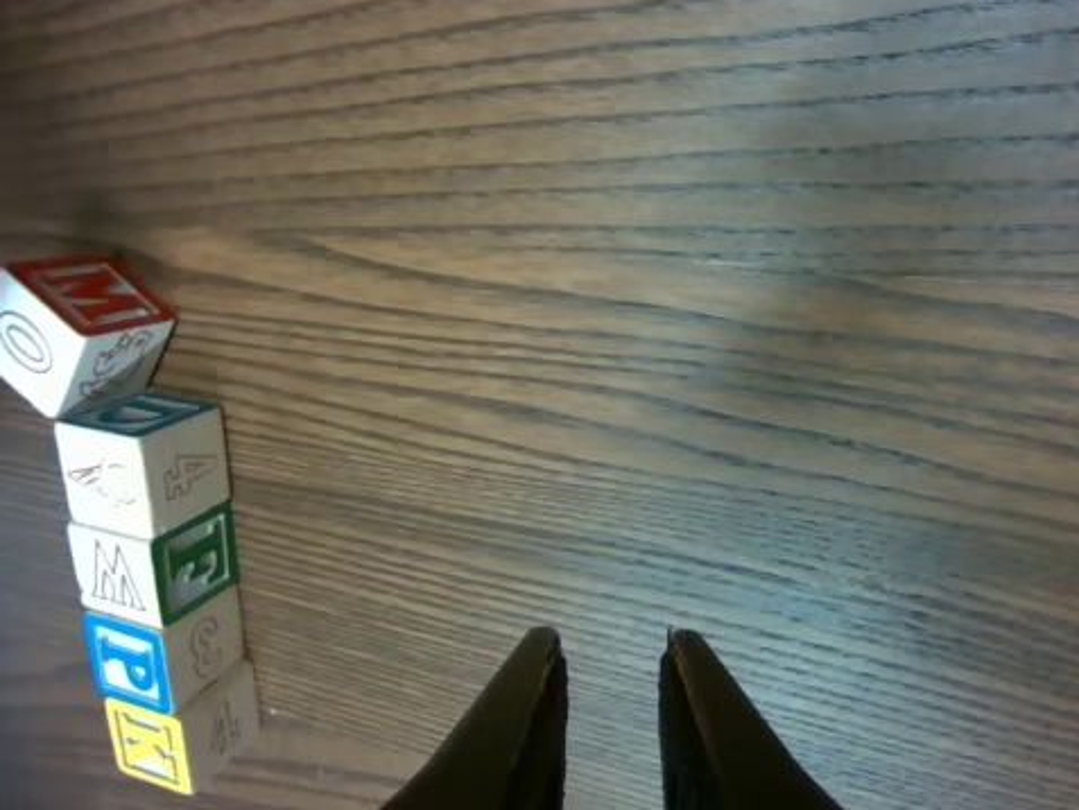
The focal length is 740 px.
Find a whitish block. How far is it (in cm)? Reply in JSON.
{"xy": [75, 324], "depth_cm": 18.8}
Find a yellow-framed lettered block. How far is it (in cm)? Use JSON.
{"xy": [175, 750], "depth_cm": 22.4}
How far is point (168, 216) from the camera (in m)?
0.20
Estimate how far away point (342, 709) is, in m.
0.24
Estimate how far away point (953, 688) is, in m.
0.17
